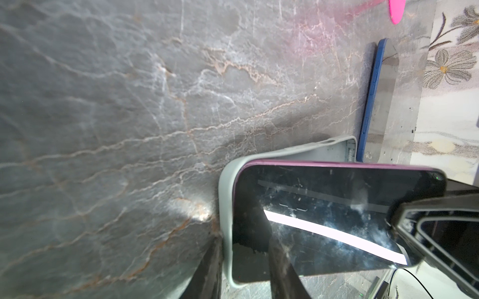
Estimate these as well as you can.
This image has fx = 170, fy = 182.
left or right to line up w/ the blue case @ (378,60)?
[1] left
[2] right
2
gripper pushed 0.3 metres where it points... still short of the blue case?
[1] Yes
[2] No
2
